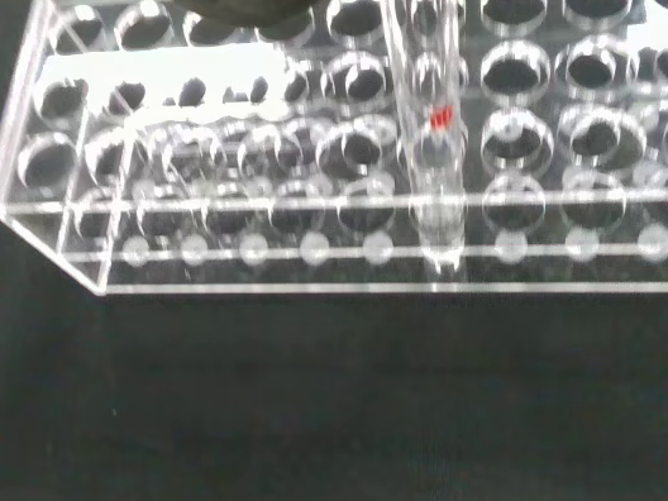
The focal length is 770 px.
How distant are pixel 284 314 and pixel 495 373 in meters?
0.080

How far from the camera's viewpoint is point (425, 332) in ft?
0.911

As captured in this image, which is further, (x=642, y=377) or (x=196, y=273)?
(x=196, y=273)

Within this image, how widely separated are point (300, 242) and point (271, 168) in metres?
0.030

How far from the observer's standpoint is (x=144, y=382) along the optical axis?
290mm

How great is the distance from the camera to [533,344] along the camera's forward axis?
269mm

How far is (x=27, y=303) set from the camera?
12.28 inches

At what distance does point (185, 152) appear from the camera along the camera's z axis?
0.297 m

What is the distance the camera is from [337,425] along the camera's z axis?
27.1 centimetres

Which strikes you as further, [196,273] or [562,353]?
[196,273]

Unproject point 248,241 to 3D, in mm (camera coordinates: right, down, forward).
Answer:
(-33, -4, 294)

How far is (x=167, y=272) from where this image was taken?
0.302 m

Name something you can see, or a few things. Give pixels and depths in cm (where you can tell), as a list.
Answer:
- test tube (423, 122)
- rack (303, 267): 29.3 cm

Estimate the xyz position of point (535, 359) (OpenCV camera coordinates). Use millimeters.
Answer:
(69, 38, 267)

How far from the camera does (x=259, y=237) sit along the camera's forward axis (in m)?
0.294

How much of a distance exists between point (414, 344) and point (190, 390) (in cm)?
8.4

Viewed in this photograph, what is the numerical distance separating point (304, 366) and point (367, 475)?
0.146 ft
